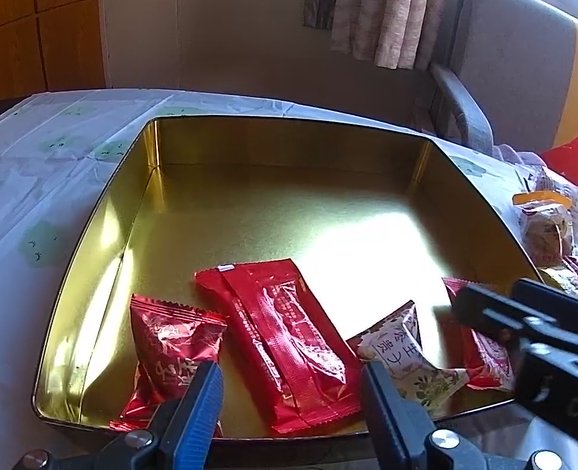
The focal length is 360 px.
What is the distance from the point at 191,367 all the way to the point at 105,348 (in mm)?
69

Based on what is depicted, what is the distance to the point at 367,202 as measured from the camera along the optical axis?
0.33 m

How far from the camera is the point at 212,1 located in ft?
3.95

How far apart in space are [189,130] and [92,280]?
178mm

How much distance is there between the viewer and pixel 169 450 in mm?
68

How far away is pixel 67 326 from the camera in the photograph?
153mm

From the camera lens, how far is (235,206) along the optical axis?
29.7 cm

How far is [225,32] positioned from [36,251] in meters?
1.32

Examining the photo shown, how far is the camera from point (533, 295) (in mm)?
156

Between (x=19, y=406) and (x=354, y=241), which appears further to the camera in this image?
(x=354, y=241)

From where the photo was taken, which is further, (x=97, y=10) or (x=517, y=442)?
(x=97, y=10)

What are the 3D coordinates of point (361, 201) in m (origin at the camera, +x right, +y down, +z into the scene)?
(0.065, -0.030, 0.324)

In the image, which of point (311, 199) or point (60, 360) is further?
point (311, 199)

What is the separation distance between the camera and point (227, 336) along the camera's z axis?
0.19 m

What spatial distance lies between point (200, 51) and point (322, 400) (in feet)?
4.97

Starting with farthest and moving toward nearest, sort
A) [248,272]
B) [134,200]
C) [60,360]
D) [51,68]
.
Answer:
[51,68] → [134,200] → [248,272] → [60,360]

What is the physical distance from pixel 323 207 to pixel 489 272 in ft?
0.49

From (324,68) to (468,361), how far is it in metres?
1.30

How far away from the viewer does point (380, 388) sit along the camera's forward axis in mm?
95

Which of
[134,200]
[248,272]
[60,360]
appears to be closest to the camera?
[60,360]

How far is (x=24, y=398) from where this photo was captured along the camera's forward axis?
0.497 feet

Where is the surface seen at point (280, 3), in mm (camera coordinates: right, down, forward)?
(-32, -872, 1157)

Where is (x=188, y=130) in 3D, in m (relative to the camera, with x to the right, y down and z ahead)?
(-0.093, -0.098, 0.317)
